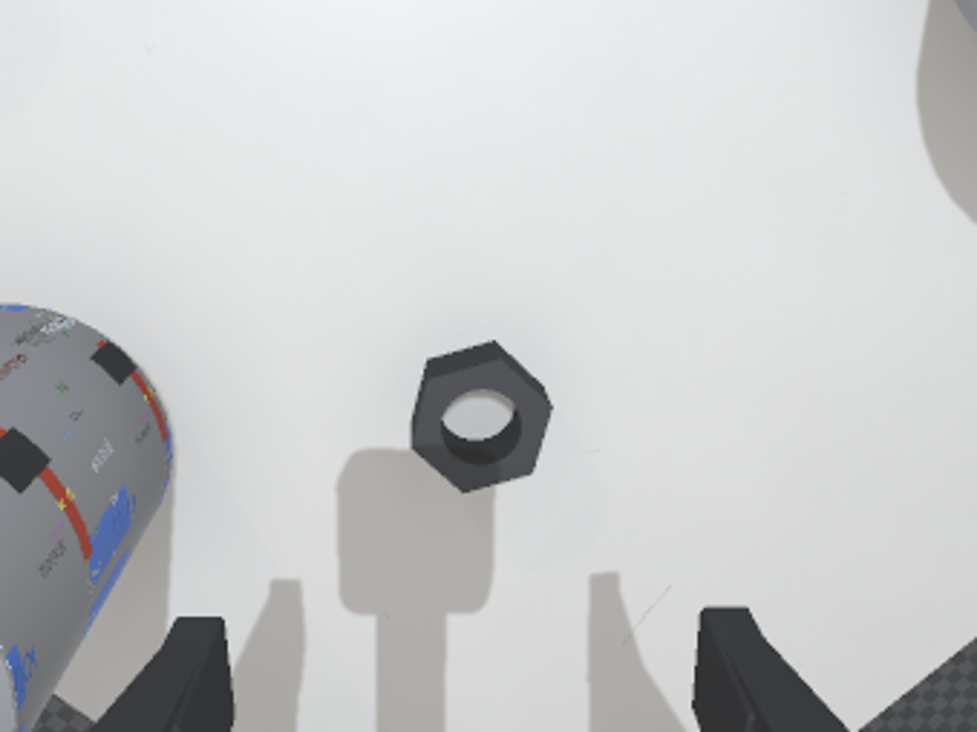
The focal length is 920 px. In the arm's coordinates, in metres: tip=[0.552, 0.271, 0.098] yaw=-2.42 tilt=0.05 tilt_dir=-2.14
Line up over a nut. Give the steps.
Nut: at (502, 445)
Where the gripper would land: (440, 412)
Gap right in the picture ~ 0.016 m
Gap up in the picture ~ -0.006 m
Picture right, in the arm's axes = (cos(yaw), sin(yaw)) = (cos(-2.42), sin(-2.42)) = (-0.751, -0.661)
Picture up, in the arm's axes = (-sin(yaw), cos(yaw)) = (0.661, -0.751)
Move = gap right * picture right + gap up * picture up = 0.016 * (-0.751, -0.661) + (-0.006) * (0.661, -0.751) = (-0.016, -0.006) m
New position = tip + move = (0.552, 0.271) + (-0.016, -0.006) = (0.536, 0.265) m
Length of the move = sqrt((-0.016)**2 + (-0.006)**2) = 0.017 m
Lined up already (within 0.02 m)? 0.017 < 0.02, so yes
